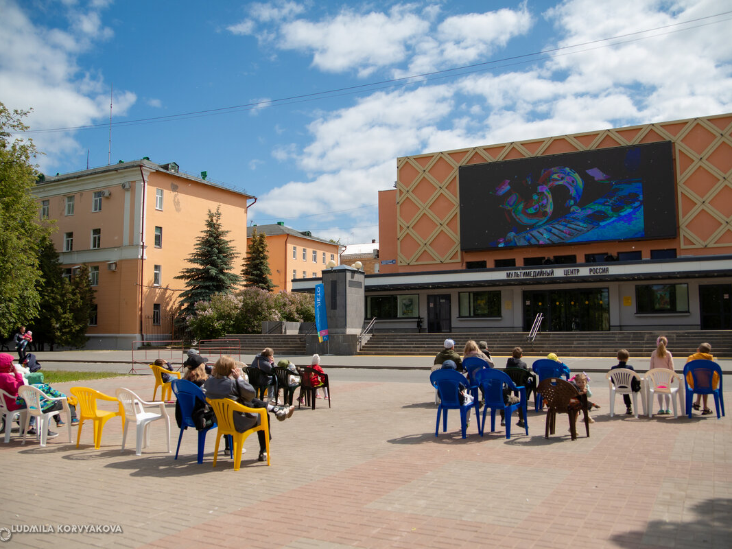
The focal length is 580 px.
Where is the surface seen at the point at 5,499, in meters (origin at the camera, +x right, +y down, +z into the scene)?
(-3.52, 2.20, 5.71)

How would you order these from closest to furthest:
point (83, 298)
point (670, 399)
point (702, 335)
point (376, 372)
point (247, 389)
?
point (247, 389) < point (670, 399) < point (376, 372) < point (702, 335) < point (83, 298)

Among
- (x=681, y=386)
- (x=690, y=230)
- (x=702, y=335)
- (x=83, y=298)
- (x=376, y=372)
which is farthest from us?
(x=83, y=298)

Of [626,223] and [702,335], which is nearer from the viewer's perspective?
[702,335]

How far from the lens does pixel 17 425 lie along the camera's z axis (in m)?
9.64

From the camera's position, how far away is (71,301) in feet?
135

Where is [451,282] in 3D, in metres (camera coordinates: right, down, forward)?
(5.47, 0.51, 37.20)

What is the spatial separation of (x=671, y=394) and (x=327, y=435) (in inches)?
235

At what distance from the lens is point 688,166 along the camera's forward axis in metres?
36.3

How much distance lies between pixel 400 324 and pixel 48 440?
1282 inches

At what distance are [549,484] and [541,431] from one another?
3192 mm

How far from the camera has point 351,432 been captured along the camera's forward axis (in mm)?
9221

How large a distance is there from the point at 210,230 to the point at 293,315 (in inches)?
366

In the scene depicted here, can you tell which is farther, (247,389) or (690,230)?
(690,230)

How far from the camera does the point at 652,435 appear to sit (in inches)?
332

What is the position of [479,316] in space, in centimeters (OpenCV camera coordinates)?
(748, 279, 3824)

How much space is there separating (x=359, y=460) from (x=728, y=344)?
961 inches

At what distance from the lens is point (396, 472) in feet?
21.6

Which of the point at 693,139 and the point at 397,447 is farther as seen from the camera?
the point at 693,139

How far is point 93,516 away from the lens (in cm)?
515

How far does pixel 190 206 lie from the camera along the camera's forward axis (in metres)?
48.0

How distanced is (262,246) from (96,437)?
43502 millimetres

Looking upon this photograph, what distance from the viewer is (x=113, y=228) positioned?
44.5m
